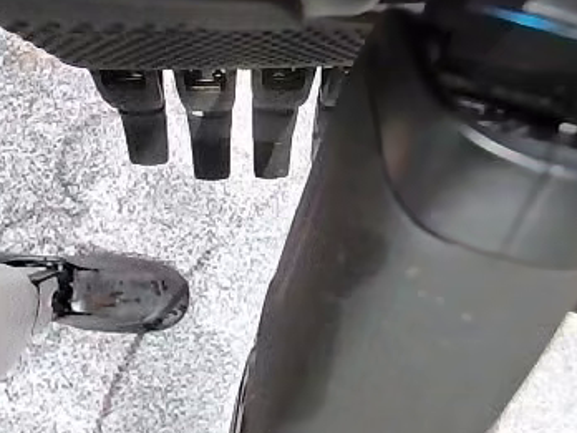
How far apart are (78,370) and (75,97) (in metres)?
0.26

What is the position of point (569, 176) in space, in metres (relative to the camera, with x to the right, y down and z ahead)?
(0.026, -0.004, 0.050)

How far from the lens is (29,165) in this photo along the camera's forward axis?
1.495 ft

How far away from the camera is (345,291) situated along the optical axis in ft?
0.20

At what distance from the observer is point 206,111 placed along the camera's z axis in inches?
6.37

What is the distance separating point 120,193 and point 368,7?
45.3 cm

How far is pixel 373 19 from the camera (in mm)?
71

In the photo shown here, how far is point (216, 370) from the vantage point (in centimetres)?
48.8

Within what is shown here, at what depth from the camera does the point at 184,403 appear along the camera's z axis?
477 millimetres

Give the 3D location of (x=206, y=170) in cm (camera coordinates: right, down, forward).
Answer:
(-3.4, -1.9, 20.2)

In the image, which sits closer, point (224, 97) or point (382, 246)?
point (382, 246)

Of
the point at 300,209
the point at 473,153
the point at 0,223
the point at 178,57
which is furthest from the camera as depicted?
the point at 0,223

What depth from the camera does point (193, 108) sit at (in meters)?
0.16

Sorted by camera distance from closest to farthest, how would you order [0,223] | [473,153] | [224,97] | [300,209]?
[473,153] → [300,209] → [224,97] → [0,223]

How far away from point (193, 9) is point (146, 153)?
0.387 ft

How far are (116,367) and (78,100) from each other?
0.26 metres

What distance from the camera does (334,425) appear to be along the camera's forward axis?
73mm

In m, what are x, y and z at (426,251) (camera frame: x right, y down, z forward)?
(0.014, 0.004, 0.055)

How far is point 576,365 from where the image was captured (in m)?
0.60

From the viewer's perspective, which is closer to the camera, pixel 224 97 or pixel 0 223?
pixel 224 97

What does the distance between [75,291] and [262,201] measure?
204 millimetres

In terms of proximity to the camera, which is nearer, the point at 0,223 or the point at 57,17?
the point at 57,17
